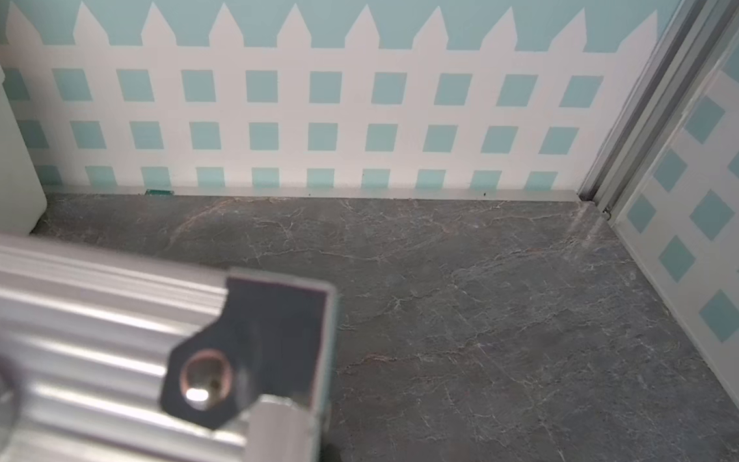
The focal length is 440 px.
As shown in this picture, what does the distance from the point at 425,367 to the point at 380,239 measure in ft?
0.412

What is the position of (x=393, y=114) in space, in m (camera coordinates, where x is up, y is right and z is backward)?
(0.109, 0.021, -0.451)

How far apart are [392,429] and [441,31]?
31.1cm

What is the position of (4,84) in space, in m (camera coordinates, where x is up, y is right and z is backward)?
(0.131, -0.348, -0.366)

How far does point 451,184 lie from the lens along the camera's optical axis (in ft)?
1.697

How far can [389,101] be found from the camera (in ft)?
1.448

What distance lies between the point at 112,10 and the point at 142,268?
36.9 centimetres

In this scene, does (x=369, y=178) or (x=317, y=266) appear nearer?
(x=317, y=266)

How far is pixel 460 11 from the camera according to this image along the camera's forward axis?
397 millimetres

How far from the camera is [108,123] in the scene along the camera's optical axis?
40.7 cm

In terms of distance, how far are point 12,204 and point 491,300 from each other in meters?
0.408

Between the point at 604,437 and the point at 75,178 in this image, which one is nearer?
the point at 604,437

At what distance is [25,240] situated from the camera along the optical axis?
78 millimetres

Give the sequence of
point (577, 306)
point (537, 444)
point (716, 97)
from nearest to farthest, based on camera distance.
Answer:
point (537, 444) → point (577, 306) → point (716, 97)

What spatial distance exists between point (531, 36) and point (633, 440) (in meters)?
0.307

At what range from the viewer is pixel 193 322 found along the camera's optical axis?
0.074 metres

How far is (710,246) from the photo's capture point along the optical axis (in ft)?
1.412

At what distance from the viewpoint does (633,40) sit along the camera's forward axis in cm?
43.8

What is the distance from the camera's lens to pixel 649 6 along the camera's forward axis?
0.421m

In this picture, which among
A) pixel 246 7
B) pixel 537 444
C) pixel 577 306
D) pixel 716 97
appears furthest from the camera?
pixel 716 97

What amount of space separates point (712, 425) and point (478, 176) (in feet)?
0.903

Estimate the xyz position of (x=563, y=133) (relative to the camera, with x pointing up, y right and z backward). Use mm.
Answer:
(93, 193, -492)

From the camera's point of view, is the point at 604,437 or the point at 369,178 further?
the point at 369,178
